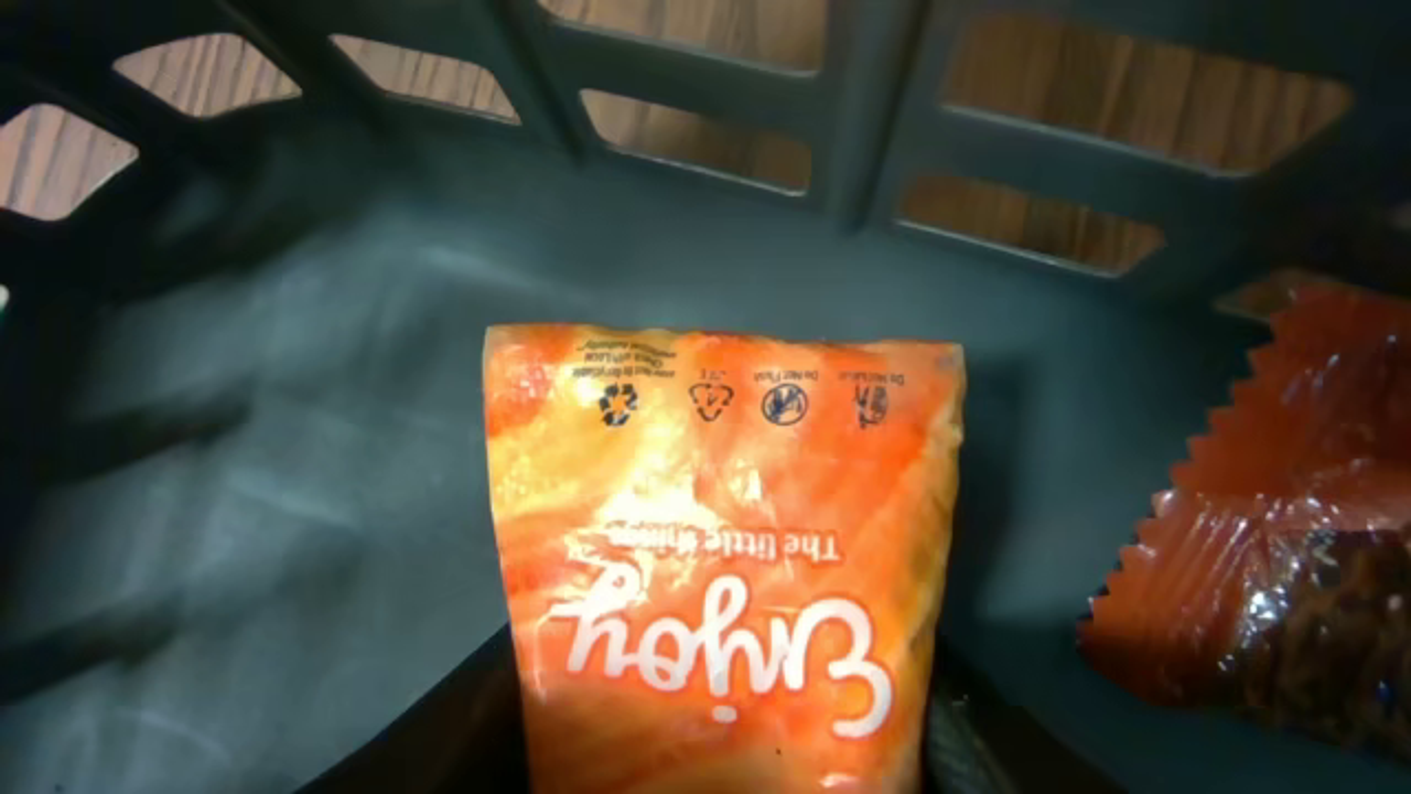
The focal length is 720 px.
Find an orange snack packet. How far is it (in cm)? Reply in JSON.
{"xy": [728, 554], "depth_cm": 6.8}
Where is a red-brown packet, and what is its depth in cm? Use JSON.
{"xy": [1290, 554], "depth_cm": 7.9}
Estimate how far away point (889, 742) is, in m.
0.07
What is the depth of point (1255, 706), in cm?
8.4
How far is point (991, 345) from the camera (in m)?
0.10
